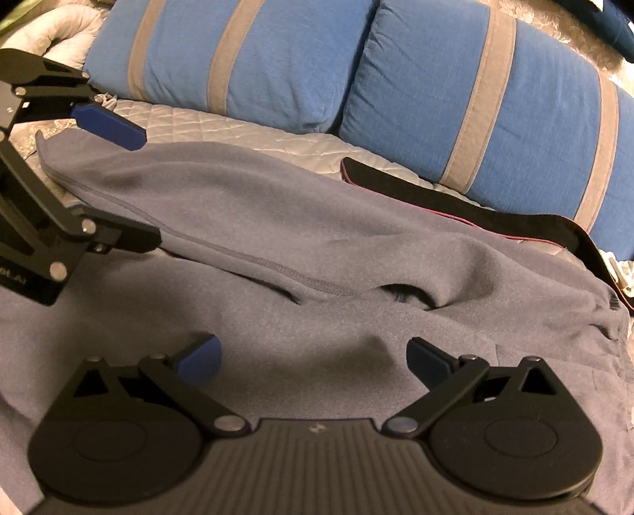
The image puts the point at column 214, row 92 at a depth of 40.6 centimetres.
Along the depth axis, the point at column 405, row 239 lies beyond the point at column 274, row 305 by 3.5 centimetres.
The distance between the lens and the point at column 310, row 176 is 26.2 centimetres.
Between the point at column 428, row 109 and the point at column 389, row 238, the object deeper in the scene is the point at column 428, row 109.
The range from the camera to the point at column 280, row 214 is 23.0 centimetres.
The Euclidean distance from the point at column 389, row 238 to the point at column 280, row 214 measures 8.7 centimetres.
